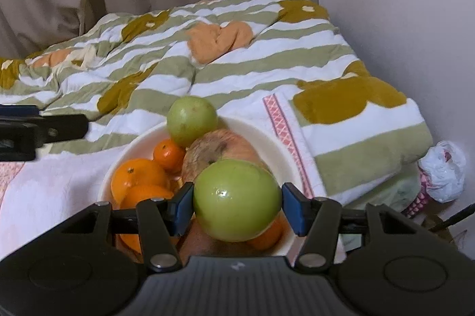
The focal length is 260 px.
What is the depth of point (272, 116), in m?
0.320
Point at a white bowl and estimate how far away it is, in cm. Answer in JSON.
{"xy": [274, 153], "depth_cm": 24.9}
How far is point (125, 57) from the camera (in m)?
0.830
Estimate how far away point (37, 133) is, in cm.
11.3
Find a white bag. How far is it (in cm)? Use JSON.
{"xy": [444, 162], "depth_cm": 48.7}
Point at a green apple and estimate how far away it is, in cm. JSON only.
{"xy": [236, 196], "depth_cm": 11.8}
